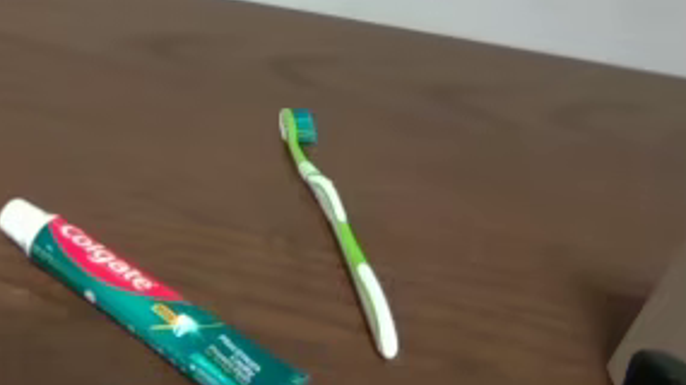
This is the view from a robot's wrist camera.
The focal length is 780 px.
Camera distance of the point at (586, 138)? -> About 552 millimeters
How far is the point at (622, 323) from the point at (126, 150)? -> About 262 millimeters
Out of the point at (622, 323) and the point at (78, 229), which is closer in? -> The point at (78, 229)
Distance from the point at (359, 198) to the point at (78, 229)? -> About 161 millimeters
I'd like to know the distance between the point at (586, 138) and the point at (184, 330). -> About 346 millimeters
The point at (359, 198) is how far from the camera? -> About 429 millimeters
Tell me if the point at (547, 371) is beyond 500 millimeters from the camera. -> No
